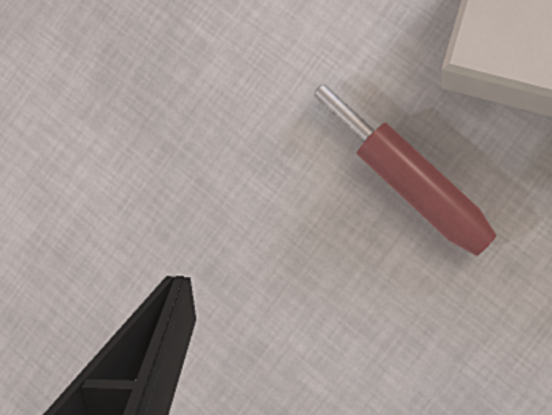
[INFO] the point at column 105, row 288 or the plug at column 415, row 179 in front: The plug at column 415, row 179
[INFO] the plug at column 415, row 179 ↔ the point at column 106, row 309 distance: 3 inches
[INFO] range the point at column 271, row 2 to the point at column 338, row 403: 4 inches
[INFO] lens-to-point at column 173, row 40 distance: 7 inches
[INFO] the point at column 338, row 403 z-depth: 7 inches
